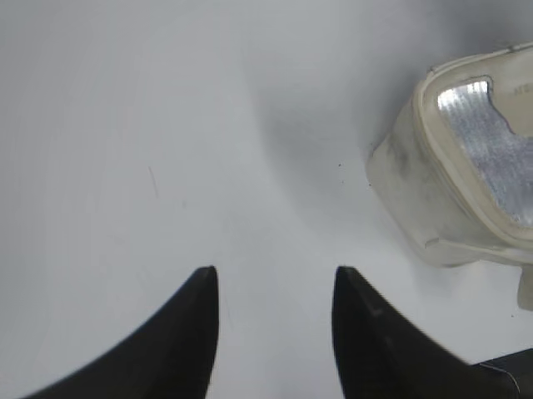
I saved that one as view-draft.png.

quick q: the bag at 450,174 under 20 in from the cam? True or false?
true
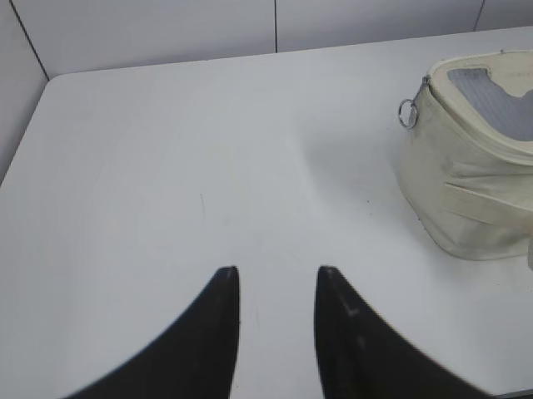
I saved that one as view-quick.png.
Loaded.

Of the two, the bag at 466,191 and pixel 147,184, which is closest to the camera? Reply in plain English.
The bag at 466,191 is in front.
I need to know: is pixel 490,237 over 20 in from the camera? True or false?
false
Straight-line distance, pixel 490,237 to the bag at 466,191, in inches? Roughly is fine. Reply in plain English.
I get 2 in.
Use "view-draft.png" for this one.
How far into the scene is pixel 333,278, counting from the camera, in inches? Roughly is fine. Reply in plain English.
I'd estimate 15 in.
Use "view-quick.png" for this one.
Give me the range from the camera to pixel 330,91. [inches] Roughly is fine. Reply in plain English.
Roughly 24 in.
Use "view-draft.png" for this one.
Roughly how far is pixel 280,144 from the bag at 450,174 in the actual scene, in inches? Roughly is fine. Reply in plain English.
Close to 7 in.
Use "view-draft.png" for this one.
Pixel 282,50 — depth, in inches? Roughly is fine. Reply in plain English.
Estimated at 18 in.
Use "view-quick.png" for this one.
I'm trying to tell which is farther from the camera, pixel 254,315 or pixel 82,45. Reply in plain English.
I'd go with pixel 82,45.
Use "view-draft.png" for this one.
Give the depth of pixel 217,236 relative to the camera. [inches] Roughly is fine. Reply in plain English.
Depth: 16 in.
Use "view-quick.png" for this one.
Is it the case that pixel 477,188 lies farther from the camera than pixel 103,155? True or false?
false
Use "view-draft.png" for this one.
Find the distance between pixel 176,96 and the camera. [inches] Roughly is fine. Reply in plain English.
Roughly 17 in.
